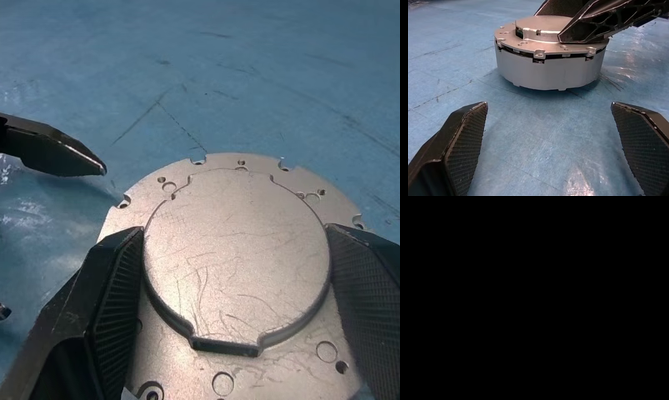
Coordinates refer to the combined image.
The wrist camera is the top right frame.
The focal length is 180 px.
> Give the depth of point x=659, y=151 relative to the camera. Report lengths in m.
0.065
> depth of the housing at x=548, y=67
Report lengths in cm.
11.8
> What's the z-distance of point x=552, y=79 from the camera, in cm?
12.5
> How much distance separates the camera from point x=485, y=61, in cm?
19.3
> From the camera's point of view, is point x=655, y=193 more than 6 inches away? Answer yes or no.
no
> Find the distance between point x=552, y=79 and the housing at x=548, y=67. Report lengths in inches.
0.4
